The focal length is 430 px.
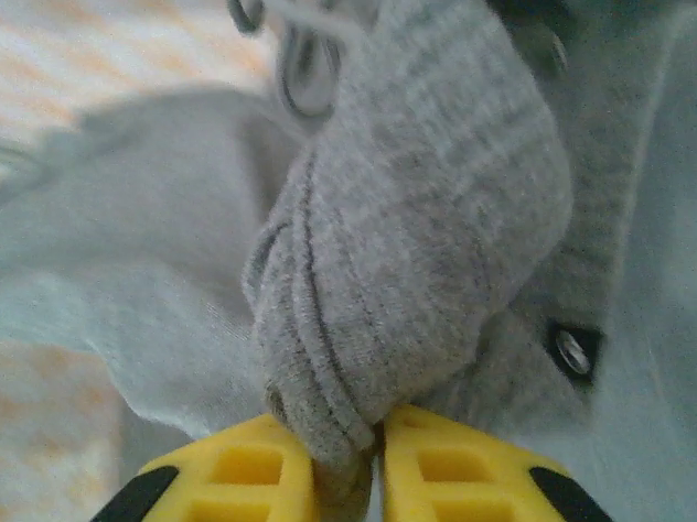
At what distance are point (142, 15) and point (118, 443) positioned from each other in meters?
0.667

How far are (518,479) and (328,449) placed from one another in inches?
1.12

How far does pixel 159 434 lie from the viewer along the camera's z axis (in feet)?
2.124

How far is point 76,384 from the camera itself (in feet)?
2.378

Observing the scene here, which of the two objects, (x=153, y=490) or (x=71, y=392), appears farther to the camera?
(x=71, y=392)

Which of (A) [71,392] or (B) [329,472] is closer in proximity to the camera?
(B) [329,472]

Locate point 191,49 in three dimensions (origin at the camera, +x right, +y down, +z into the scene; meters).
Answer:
(-0.196, -0.265, 0.534)

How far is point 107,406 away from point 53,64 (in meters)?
0.549

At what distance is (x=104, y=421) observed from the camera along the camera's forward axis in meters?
0.744

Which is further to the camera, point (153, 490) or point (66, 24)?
point (66, 24)

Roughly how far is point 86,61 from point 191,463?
62.8cm

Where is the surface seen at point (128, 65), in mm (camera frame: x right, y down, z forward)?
(-284, -253, 553)

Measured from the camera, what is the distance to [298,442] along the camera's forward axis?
7.2cm

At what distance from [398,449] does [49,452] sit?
0.818m

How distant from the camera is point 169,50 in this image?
53.3 centimetres

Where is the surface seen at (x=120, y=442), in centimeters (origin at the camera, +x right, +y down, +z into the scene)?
(-38.1, 30.4, 72.2)

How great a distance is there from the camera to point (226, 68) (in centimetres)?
57.6

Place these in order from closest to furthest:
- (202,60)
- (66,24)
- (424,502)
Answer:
(424,502) < (66,24) < (202,60)

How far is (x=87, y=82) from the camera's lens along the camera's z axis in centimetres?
57.6

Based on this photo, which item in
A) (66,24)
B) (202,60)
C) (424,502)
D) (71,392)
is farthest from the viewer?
(71,392)

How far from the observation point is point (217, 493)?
6.0cm

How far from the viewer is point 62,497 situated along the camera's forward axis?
678 millimetres

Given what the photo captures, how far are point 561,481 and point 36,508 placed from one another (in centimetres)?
84.4
